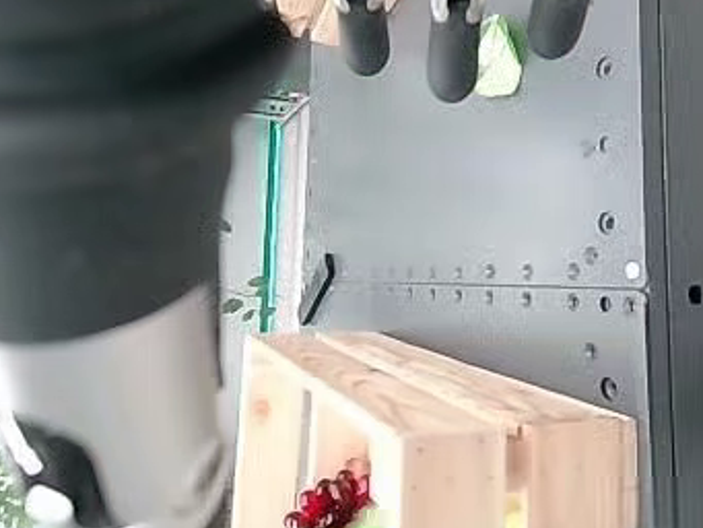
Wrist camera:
distance camera pixel [438, 46]
Report lengths in millimetres. Use a full sentence.
The picture puts pixel [438, 46] at a depth of 177 millimeters.

More than 200 millimeters between the camera and pixel [699, 473]?
Yes

Which object has the greater depth, pixel [124, 380] or pixel [524, 316]? Use a full sentence.
Of pixel [124, 380] and pixel [524, 316], the one farther from the camera is pixel [524, 316].

What's the camera's distance to pixel [347, 477] (millimetres)? Use a full sentence.
Seen from the camera, pixel [347, 477] lies at a depth of 670 millimeters.

please estimate depth for pixel [17, 201]
Report lengths in millimetres. Use a full sentence.
In camera coordinates, pixel [17, 201] has a depth of 54 millimeters.

From the camera, how far is pixel [440, 339] (millimetres)? Use a full sentence.
In this image, the depth of pixel [440, 339] is roughly 575 millimeters.

